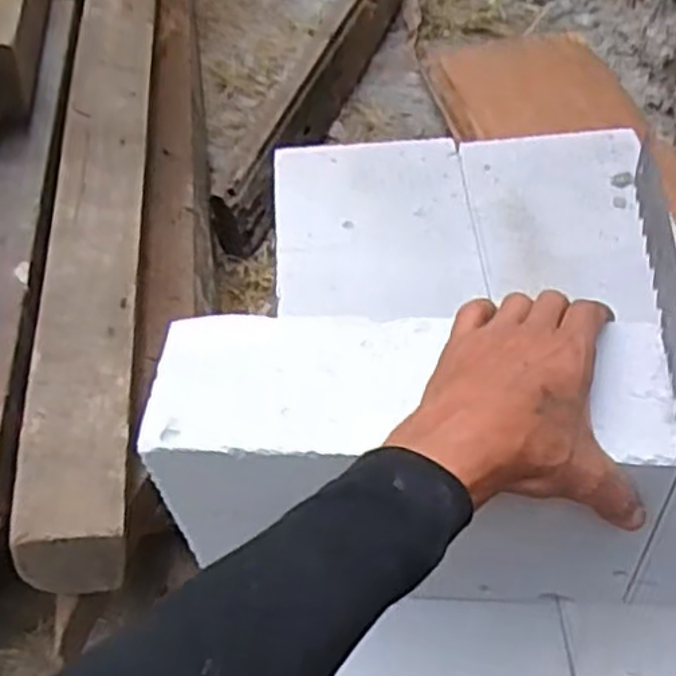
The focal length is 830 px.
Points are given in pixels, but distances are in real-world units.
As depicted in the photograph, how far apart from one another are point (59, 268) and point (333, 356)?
1.090 feet

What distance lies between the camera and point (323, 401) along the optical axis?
0.464 metres

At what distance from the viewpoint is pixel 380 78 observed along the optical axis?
1351 millimetres

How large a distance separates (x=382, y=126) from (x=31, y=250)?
0.697 metres

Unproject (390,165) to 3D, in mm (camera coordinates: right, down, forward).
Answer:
(55, -173, 852)

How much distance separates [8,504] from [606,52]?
109.7 cm

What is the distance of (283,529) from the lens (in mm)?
349

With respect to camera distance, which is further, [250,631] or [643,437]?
[643,437]

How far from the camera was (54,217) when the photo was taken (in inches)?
29.54

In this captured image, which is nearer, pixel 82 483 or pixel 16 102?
pixel 82 483

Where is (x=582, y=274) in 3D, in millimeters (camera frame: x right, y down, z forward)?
(222, -57, 741)

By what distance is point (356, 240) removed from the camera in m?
0.799

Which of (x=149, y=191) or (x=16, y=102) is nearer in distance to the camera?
(x=16, y=102)

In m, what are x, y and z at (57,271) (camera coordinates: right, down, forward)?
(-0.229, -0.053, 0.716)

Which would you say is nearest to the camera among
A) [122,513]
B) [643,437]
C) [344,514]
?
[344,514]

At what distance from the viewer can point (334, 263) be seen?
0.784 metres

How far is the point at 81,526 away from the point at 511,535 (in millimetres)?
293

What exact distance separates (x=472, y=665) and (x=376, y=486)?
0.891 ft

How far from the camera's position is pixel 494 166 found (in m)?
0.833

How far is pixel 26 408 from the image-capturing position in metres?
0.633

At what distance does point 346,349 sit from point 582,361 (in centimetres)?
13.6

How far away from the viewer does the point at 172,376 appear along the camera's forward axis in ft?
1.598

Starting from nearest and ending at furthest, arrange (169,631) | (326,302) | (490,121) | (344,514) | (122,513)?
(169,631), (344,514), (122,513), (326,302), (490,121)
